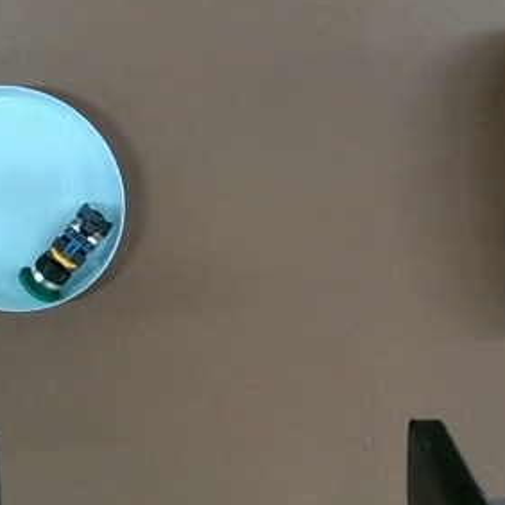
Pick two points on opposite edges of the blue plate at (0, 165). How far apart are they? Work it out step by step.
Physical size ≈ 18.3 cm
Edges: (9, 86), (9, 310)
Apparent size = 310 - 86 = 224 px
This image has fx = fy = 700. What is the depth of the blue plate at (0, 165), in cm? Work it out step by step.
Distance = focal length × physical size / apparent size = 700 × 18.3 / 224 = 57.2 cm
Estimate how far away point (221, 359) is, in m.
0.59
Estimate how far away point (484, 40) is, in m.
0.54
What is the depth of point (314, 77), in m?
0.55
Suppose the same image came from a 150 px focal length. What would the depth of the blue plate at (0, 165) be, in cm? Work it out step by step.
Distance = focal length × physical size / apparent size = 150 × 18.3 / 224 = 12.3 cm
